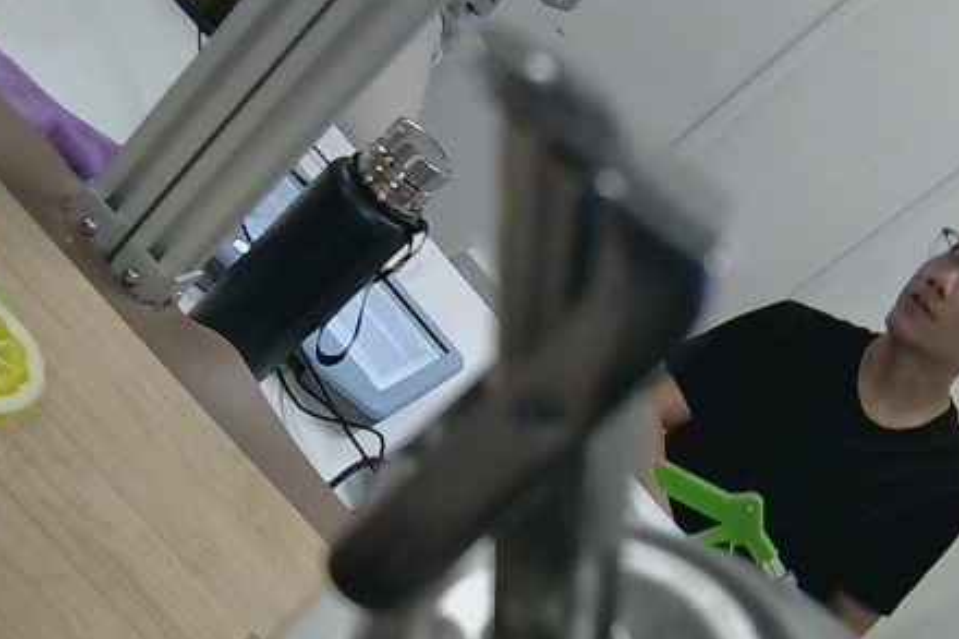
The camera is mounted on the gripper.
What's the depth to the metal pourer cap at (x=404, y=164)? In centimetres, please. 61.8 centimetres
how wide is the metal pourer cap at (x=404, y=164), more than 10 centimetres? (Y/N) N
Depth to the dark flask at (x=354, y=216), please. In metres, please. 0.621 metres
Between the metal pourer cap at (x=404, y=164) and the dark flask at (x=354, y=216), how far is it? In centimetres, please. 4.4 centimetres
